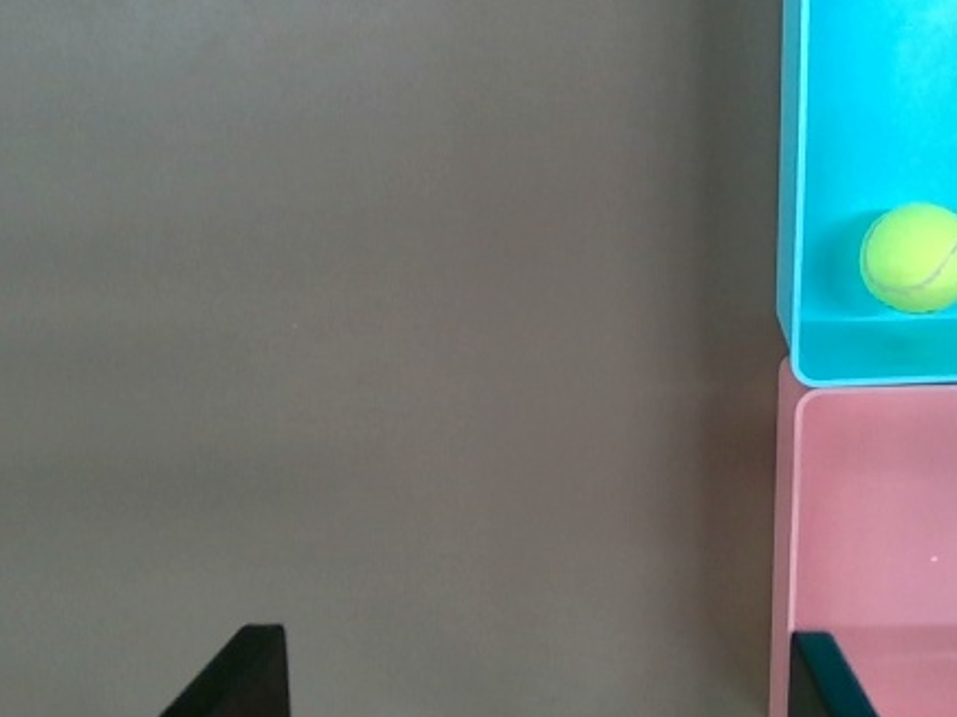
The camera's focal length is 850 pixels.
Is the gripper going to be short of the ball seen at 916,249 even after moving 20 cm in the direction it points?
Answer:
Yes.
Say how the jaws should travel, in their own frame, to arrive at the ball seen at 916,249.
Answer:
19.4 cm right; 7.3 cm up; 33.3 cm forward.
